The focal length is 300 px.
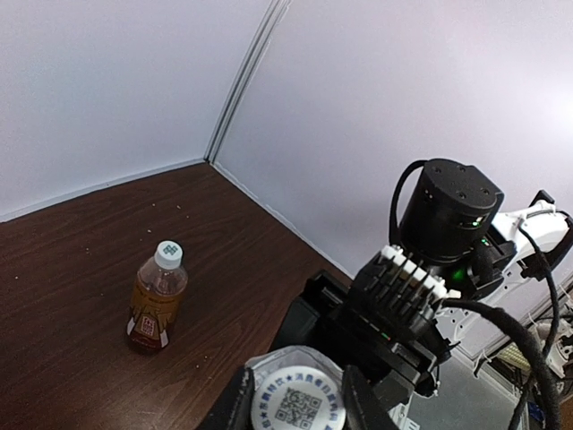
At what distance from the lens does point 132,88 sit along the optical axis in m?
0.516

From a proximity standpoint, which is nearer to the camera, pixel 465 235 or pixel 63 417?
pixel 465 235

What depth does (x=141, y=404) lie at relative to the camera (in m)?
0.317

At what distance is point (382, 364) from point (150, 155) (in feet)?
2.376

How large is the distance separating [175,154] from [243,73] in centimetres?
29.4

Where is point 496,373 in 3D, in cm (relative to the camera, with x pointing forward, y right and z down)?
(71.1, 62.6, 46.2)

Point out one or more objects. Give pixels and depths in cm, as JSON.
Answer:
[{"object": "amber bottle", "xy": [157, 300], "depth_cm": 32.1}]

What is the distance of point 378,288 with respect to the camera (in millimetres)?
105

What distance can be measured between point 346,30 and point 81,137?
64.0 centimetres

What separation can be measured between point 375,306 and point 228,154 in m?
0.860

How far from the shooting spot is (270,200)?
87.2 cm

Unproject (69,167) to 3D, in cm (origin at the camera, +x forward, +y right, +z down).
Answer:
(48.9, -45.8, -11.6)

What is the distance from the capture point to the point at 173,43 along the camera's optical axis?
52.1cm

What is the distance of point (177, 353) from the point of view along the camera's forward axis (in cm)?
40.5

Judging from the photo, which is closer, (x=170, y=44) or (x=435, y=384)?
(x=170, y=44)

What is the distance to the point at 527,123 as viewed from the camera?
0.497 metres

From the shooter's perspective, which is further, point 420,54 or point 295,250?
point 295,250

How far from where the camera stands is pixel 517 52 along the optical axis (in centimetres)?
45.6
